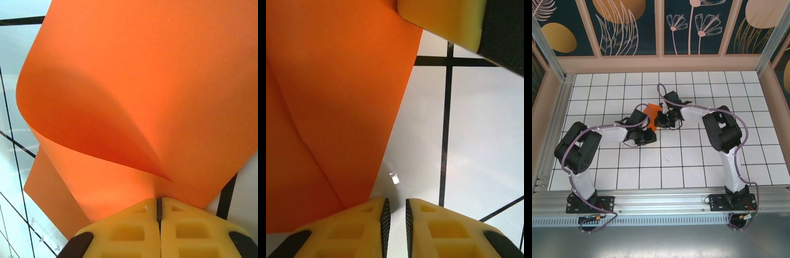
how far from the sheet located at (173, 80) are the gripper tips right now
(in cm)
5.6 cm
